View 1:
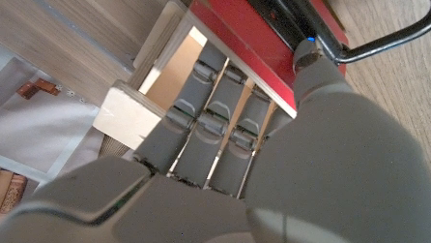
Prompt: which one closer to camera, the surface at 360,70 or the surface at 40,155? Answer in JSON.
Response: {"result": "surface at 360,70"}

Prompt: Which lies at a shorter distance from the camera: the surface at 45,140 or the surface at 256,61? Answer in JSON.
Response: {"result": "surface at 256,61"}

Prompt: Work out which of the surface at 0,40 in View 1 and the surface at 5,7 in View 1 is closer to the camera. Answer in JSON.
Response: {"result": "surface at 5,7 in View 1"}

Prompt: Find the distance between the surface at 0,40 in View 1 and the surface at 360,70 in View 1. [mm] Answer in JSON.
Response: {"result_mm": 642}

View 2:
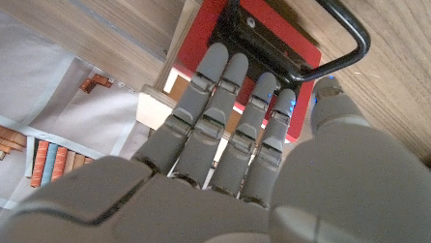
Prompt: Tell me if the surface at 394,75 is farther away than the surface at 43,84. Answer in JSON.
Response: {"result": false}

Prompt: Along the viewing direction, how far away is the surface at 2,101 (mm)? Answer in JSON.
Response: {"result_mm": 527}

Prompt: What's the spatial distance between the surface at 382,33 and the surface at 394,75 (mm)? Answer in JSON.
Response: {"result_mm": 52}

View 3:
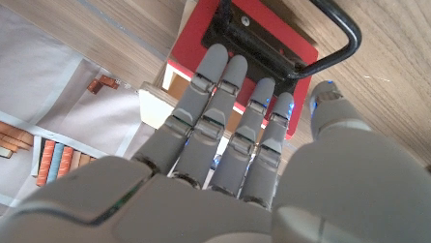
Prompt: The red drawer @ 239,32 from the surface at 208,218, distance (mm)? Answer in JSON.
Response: {"result_mm": 138}

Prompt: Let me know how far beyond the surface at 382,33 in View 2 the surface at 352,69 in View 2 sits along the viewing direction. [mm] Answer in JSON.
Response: {"result_mm": 44}

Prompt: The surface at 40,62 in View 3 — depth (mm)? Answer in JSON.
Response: {"result_mm": 556}

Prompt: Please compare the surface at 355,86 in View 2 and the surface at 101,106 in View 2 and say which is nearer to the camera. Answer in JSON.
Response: {"result": "surface at 355,86 in View 2"}

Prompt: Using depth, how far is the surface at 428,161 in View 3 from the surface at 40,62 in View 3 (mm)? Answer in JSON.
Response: {"result_mm": 788}

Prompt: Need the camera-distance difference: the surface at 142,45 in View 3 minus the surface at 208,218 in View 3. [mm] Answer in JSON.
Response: {"result_mm": 323}

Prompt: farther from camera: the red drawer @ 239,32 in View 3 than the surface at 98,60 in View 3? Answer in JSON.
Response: {"result": false}

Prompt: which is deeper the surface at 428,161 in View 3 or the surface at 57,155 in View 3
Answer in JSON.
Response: {"result": "surface at 57,155 in View 3"}

